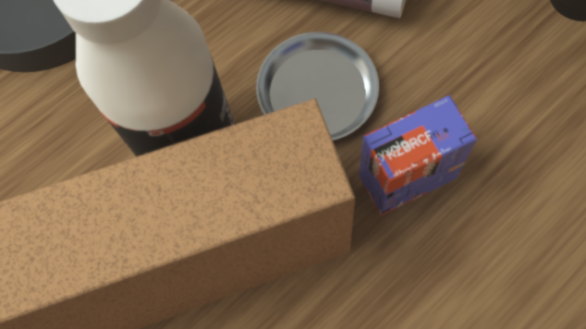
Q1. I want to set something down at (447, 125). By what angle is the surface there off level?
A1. Roughly 0 degrees.

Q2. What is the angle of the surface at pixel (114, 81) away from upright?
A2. Roughly 19 degrees.

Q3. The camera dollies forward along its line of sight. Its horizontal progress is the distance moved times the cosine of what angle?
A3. Roughly 70 degrees.

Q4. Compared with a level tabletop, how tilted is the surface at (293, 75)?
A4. Roughly 0 degrees.

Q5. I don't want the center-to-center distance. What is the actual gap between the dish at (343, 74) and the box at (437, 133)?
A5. Roughly 0.019 meters.

